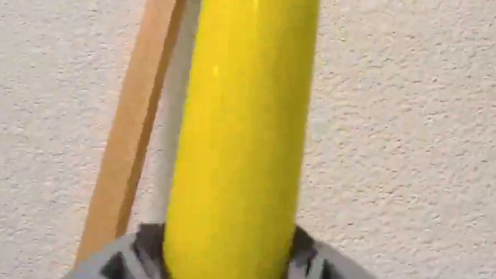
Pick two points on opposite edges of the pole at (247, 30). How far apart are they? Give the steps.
Physical size ≈ 2.5 cm
Edge pixels: (198, 24), (316, 39)
Size in pixels = √((316 - 198)² + (39 - 24)²) = 119 px
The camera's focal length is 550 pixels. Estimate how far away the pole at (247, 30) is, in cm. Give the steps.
Depth = focal length · physical size / size in pixels = 550 · 2.5 / 119 = 11.6 cm
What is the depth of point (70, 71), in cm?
39.1
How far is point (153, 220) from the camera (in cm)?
35.4
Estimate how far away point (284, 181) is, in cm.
11.0
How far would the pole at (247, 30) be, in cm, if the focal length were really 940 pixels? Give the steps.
Depth = focal length · physical size / size in pixels = 940 · 2.5 / 119 = 19.7 cm
